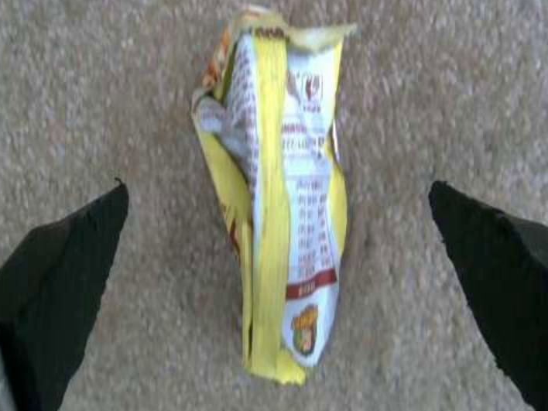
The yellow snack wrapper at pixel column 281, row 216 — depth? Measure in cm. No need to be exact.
Approx. 13 centimetres
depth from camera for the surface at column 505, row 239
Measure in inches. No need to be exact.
Approx. 4 inches
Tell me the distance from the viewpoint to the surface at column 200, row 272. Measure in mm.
Approx. 150 millimetres
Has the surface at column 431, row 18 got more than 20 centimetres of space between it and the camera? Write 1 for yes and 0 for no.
0
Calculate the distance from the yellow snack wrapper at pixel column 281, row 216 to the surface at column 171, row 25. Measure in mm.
Approx. 79 millimetres
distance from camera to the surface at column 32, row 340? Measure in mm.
Approx. 70 millimetres
